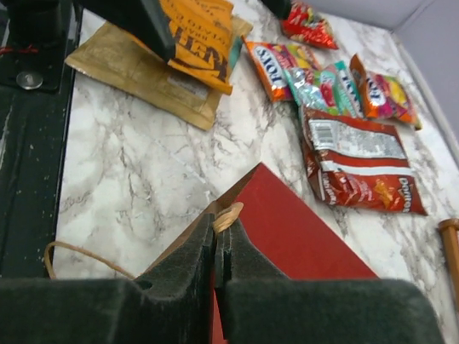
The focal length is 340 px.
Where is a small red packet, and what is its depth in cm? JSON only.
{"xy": [306, 25], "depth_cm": 66.2}
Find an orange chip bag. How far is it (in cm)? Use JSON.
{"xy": [272, 58], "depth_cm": 58.4}
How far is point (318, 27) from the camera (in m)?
0.668
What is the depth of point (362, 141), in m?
0.560
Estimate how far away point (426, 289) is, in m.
0.489
